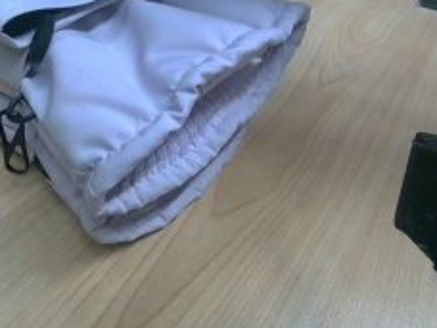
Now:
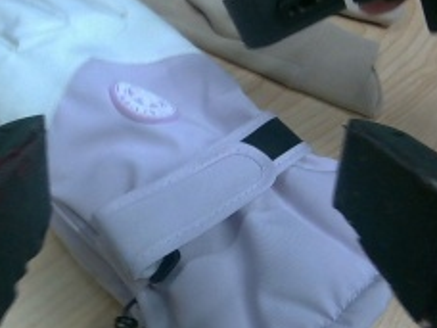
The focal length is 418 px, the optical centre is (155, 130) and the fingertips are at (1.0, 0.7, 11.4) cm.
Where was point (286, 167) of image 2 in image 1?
out of view
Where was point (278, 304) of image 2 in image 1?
[166, 54]
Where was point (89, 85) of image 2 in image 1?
out of view
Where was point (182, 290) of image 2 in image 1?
[62, 49]
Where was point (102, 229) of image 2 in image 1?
out of view
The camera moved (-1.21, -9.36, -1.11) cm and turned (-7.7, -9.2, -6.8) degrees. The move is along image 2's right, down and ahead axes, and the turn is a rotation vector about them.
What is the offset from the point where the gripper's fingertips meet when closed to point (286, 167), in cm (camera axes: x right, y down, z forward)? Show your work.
In image 1: out of view, so can't triangulate
Depth: about 16.0 cm
Right of the camera = (x - centre x) * depth / focal length = (286 - 155) * 16.0 / 418 = 5.0 cm
Down from the camera = (y - centre y) * depth / focal length = (167 - 130) * 16.0 / 418 = 1.4 cm
Offset = (right, down, depth) - fingertips = (5.0, 1.4, 16.0) - (1.0, 0.7, 11.4) = (4.0, 0.7, 4.6) cm
Between the fingers? no
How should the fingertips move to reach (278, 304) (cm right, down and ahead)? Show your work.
In image 1: (166, 54)
Lens distortion: small
Without the rotation = (166, 54) rotated by (7.7, 9.2, 6.8) degrees = (249, -2)
Shift in y = -2 - 304 = -306 px
Pixels from centre = -2 - 130 = -132 px
Depth = (focal length * move down - pixels from centre * move ahead) / shift = (418 * (-9.36) - (-132) * (-1.11)) / (-306) = (-3912.48 - 146.52) / (-306) = -4059 / (-306) = 13.3 cm
Right of the camera = (x - centre x) * depth / focal length = (278 - 155) * 13.3 / 418 = 3.9 cm
Down from the camera = (y - centre y) * depth / focal length = (304 - 130) * 13.3 / 418 = 5.5 cm
Offset = (right, down, depth) - fingertips = (3.9, 5.5, 13.3) - (1.0, 0.7, 11.4) = (2.9, 4.8, 1.9) cm
Between the fingers? no
